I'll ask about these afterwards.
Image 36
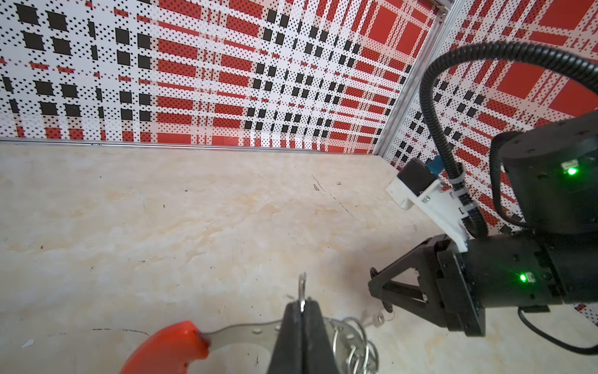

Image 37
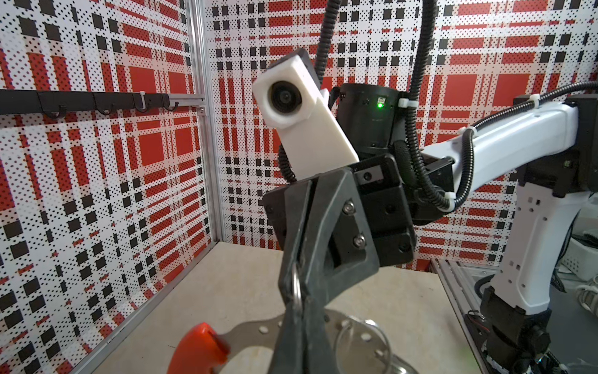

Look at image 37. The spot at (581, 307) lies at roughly 0.569 m from the camera.
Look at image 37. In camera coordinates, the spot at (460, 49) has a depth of 0.573 m.
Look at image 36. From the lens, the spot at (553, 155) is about 0.151 m away.
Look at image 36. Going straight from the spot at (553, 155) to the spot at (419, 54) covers 0.712 m.
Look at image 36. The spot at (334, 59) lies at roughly 0.619 m from the camera.
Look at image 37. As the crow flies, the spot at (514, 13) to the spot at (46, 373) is 1.181 m.
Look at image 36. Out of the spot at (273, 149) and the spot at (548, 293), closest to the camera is the spot at (548, 293).
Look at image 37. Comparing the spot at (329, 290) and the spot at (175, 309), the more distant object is the spot at (175, 309).
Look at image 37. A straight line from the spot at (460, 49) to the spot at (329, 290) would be 0.699 m long.
